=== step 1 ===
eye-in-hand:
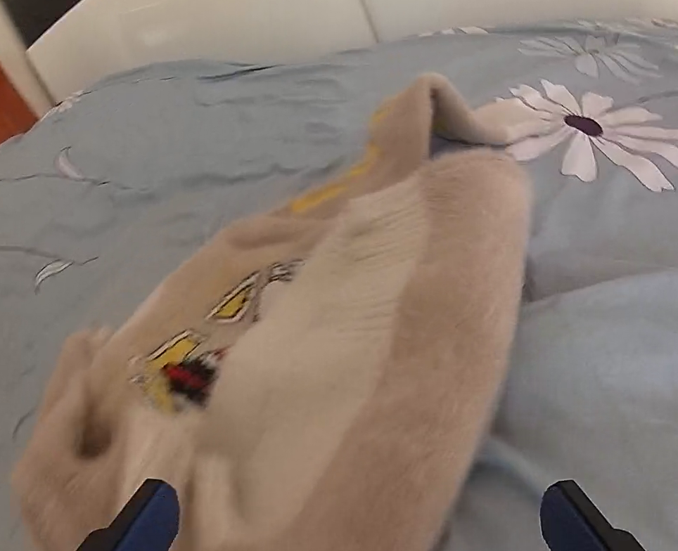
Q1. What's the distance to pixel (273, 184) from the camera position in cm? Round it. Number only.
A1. 44

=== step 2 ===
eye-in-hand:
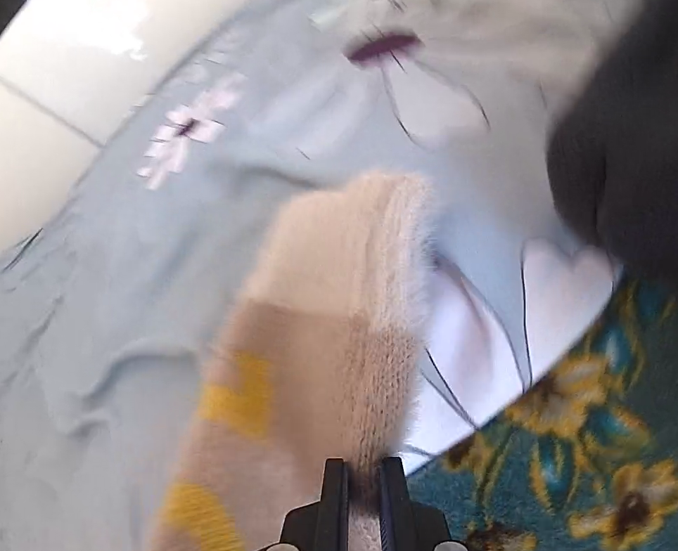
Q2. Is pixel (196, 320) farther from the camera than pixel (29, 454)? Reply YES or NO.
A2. NO

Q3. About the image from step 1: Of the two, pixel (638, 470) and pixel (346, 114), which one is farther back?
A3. pixel (346, 114)

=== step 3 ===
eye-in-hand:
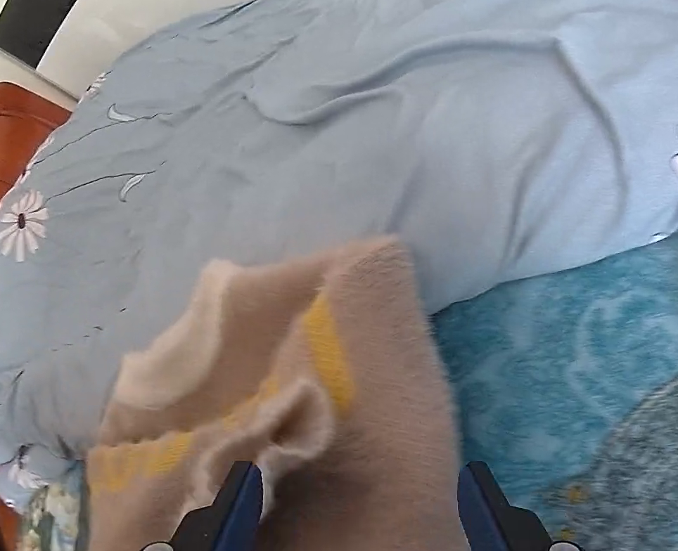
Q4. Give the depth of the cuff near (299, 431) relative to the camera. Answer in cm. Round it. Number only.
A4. 15

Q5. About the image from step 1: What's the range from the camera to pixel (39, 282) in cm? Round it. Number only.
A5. 53

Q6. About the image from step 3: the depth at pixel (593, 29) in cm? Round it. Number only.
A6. 17

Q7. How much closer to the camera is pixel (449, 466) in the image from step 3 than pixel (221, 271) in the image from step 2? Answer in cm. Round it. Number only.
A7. 10

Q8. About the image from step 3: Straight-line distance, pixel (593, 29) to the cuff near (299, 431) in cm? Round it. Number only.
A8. 24

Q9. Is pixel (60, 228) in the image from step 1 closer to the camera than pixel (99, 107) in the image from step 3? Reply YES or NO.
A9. YES

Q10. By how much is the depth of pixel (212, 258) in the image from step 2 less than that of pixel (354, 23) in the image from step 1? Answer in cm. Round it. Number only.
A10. 75

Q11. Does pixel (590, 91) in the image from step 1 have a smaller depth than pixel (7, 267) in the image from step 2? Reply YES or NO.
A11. YES

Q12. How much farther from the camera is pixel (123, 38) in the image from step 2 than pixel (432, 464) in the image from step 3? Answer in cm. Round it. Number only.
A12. 87

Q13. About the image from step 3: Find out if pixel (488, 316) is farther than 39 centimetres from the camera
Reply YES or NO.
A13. NO

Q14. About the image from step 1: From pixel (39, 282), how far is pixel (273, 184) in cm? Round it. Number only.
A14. 39

